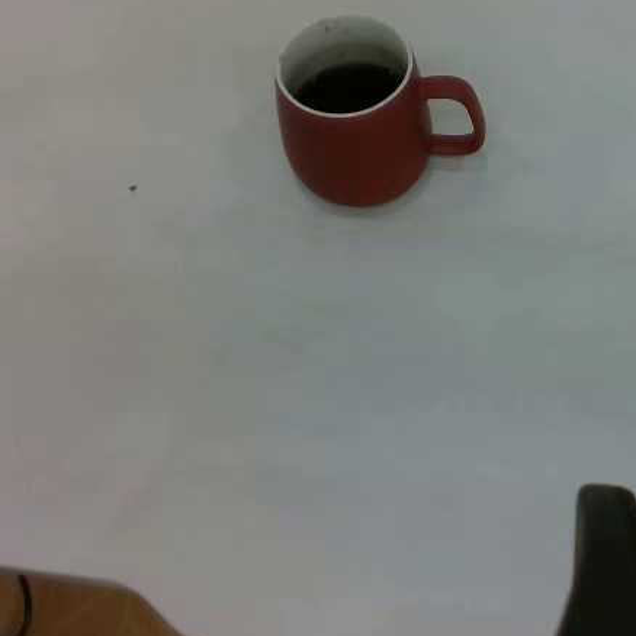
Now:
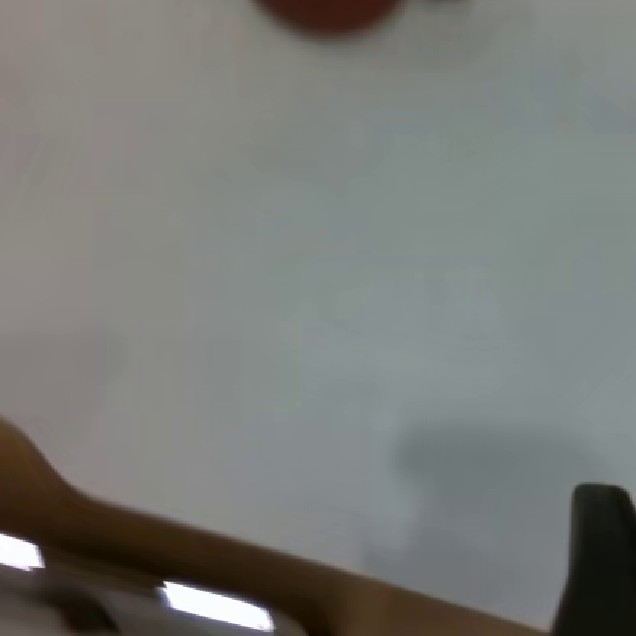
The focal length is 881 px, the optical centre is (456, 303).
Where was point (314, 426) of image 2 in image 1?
[413, 539]
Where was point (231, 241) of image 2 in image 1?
[311, 387]
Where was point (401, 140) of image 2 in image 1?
[445, 278]
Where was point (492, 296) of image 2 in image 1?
[556, 391]
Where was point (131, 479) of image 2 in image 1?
[245, 622]
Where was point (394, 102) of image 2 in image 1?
[433, 250]
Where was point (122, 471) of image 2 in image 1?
[236, 615]
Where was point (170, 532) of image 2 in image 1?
out of view
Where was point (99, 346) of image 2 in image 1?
[203, 500]
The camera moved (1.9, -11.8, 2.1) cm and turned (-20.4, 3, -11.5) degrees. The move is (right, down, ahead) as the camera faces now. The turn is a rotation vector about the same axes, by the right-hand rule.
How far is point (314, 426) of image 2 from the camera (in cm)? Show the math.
Same point in image 1: (413, 539)
Lens distortion: small
With the camera's turn undone = (413, 539) rotated by (20.4, -3, 11.5) degrees = (354, 204)
Parallax in y = 204 − 426 = -222 px
Pixels from centre = 204 − 303 = -99 px
Depth = (focal length × move down − pixels from centre × move ahead) ÷ parallax = (881 × (-11.8) − (-99) × 2.1) ÷ (-222) = (-10395.8 − (-207.9)) ÷ (-222) = -10187.9 ÷ (-222) = 45.9 cm
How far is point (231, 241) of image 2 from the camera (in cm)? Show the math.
Same point in image 1: (311, 387)
Lens distortion: small
With the camera's turn undone = (311, 387) rotated by (20.4, -3, 11.5) degrees = (275, 31)
Parallax in y = 31 − 241 = -210 px
Pixels from centre = 31 − 303 = -272 px
Depth = (focal length × move down − pixels from centre × move ahead) ÷ parallax = (881 × (-11.8) − (-272) × 2.1) ÷ (-210) = (-10395.8 − (-571.2)) ÷ (-210) = -9824.6 ÷ (-210) = 46.8 cm
